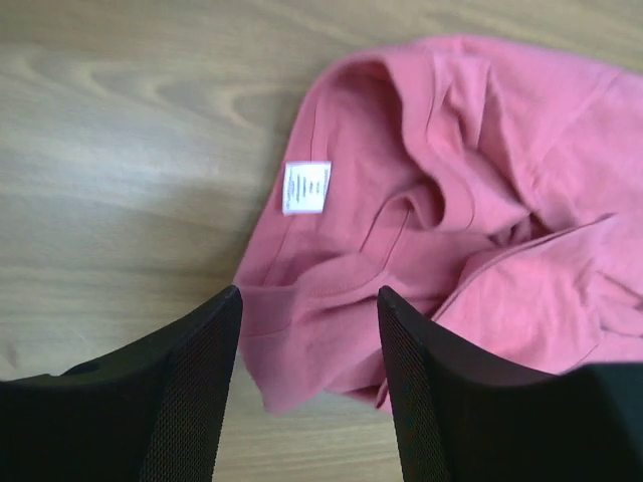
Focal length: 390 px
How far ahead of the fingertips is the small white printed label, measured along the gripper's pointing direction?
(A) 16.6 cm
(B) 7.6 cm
(B)
